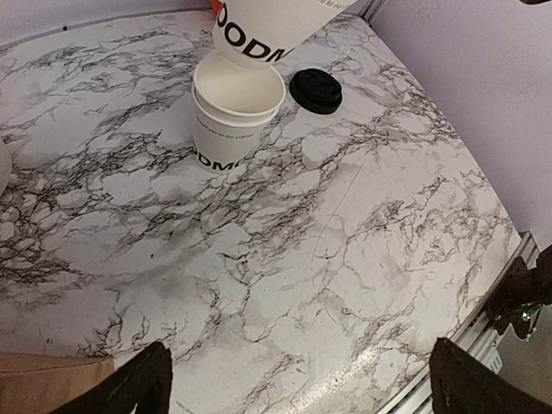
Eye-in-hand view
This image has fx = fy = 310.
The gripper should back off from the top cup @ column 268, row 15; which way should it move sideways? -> right
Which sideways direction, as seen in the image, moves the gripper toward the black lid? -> right
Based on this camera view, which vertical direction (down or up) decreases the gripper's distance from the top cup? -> up
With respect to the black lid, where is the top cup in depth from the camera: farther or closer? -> closer
